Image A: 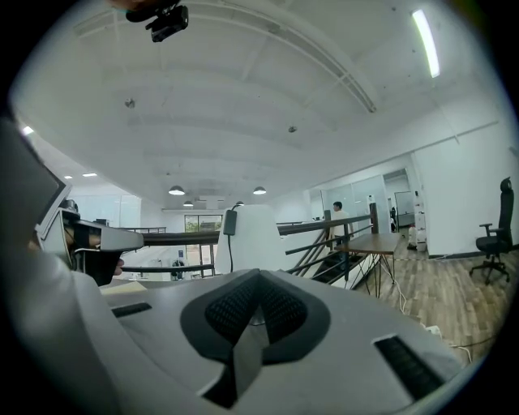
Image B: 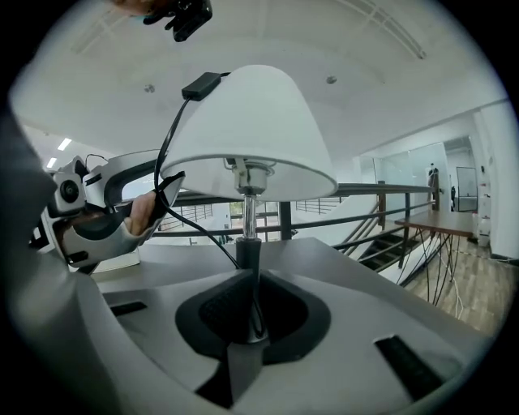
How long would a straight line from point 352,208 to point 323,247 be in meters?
2.60
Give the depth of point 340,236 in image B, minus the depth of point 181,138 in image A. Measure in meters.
-0.61
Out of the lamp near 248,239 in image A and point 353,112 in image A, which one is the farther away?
point 353,112 in image A
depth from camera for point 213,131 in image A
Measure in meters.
2.88
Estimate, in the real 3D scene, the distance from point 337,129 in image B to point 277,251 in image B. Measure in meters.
4.43
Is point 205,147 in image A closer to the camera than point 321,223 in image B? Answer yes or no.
No.
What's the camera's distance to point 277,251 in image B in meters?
0.44
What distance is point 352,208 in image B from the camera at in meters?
2.32
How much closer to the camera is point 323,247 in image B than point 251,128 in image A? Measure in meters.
2.53
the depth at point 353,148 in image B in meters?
2.74
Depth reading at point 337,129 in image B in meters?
3.09
